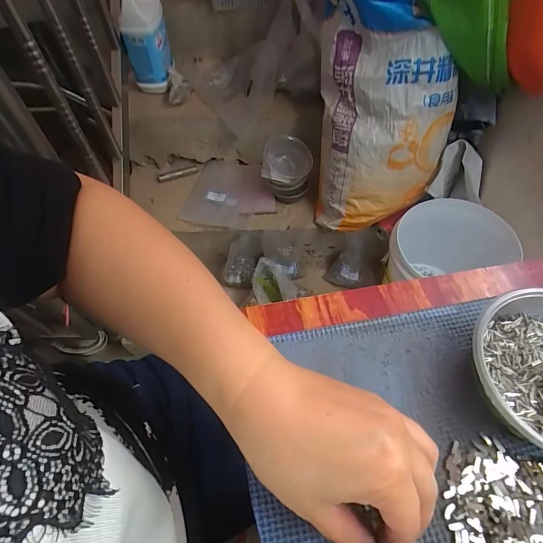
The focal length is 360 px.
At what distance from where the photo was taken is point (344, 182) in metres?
0.881

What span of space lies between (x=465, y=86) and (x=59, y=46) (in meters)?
0.887

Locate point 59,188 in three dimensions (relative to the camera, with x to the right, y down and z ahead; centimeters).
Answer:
(-14.4, -5.6, 24.6)

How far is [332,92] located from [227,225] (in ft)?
1.397

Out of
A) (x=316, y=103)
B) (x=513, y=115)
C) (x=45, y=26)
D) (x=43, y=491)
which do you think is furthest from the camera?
(x=316, y=103)

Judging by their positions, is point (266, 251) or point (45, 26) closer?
point (45, 26)

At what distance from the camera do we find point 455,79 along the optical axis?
765 mm

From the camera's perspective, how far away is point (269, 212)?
1041mm

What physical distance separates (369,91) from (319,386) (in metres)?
0.762

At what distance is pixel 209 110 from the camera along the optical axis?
108.5cm

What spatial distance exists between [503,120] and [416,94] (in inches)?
11.33

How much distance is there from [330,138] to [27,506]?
2.930ft

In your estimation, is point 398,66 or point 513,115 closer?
point 398,66

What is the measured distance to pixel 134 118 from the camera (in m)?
1.097

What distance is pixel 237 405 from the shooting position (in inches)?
7.47

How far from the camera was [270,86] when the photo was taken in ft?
3.320

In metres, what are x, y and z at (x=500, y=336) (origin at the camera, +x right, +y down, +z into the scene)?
(0.169, 0.048, 0.268)

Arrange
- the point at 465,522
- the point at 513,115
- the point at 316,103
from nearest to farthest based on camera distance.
the point at 465,522
the point at 513,115
the point at 316,103

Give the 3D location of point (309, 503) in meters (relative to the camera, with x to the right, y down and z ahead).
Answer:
(0.019, 0.116, 0.181)

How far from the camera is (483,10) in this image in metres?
0.593

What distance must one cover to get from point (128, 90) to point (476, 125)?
0.958m

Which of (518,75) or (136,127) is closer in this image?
(518,75)

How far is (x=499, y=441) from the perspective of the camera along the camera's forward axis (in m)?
0.252
